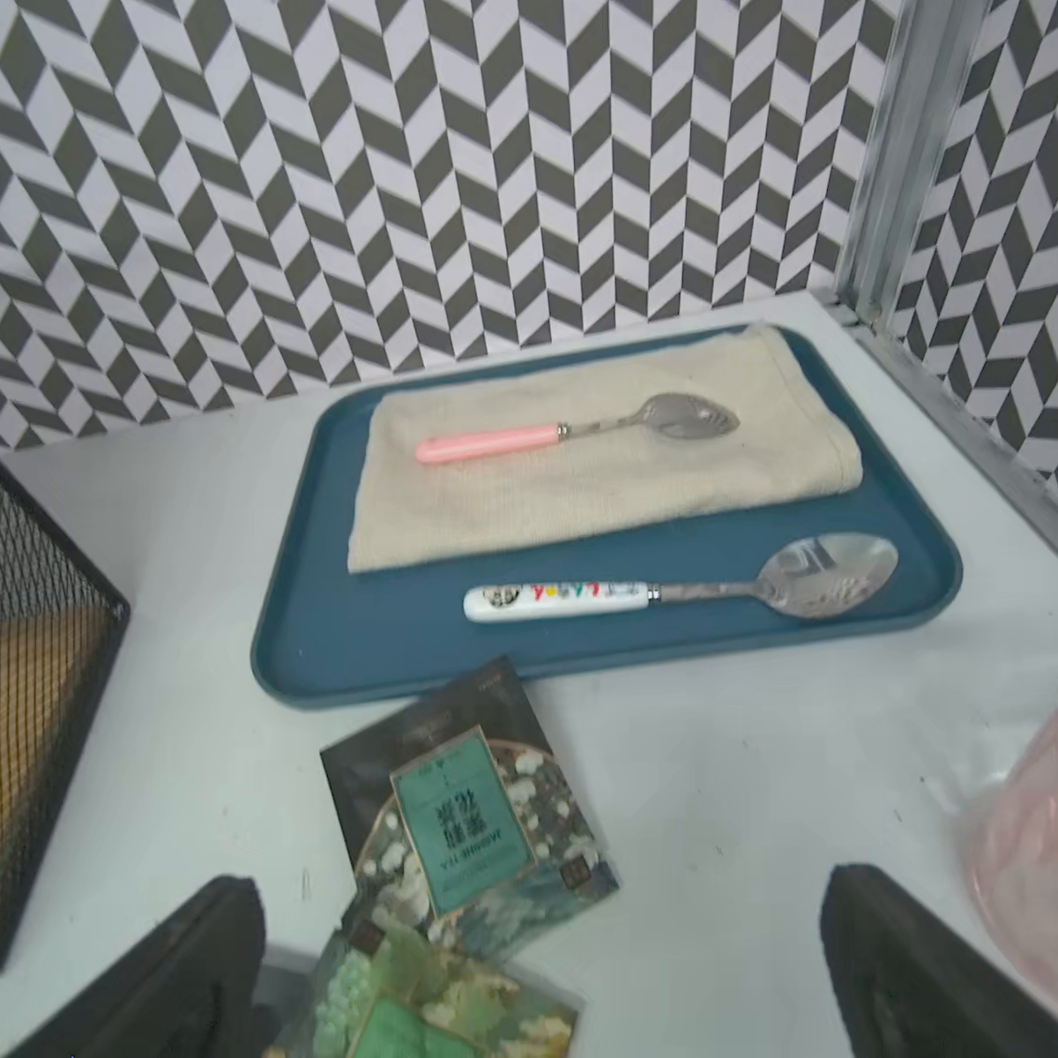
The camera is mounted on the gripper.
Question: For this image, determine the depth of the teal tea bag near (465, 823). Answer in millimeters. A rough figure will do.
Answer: 212 mm

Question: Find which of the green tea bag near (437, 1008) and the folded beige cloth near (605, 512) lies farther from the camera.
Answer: the folded beige cloth

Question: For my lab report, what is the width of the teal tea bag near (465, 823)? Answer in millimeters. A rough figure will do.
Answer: 81 mm

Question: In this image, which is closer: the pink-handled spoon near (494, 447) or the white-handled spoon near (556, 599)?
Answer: the white-handled spoon

